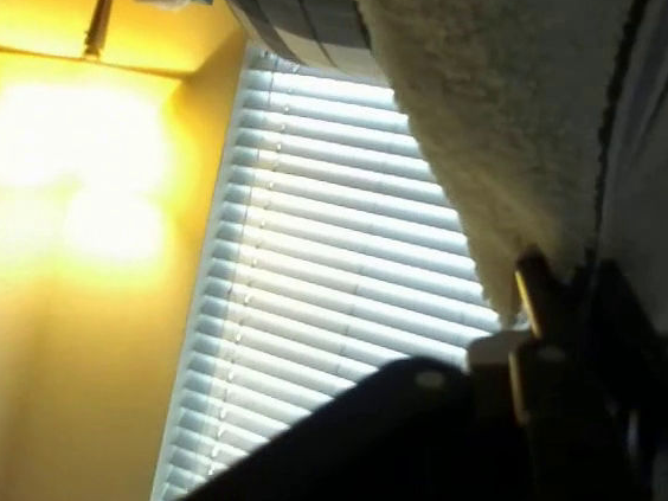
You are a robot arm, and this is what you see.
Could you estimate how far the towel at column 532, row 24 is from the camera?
14.7 cm
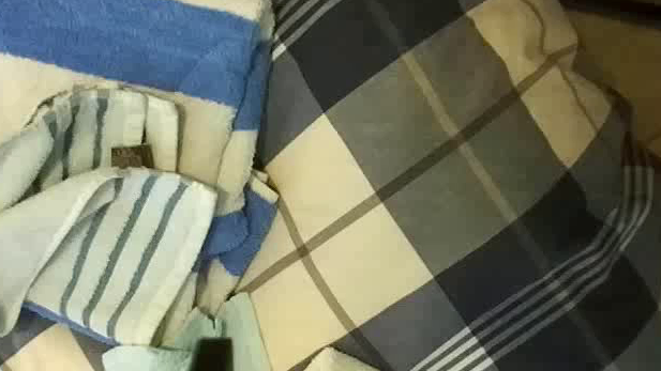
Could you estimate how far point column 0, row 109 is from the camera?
64.6 cm
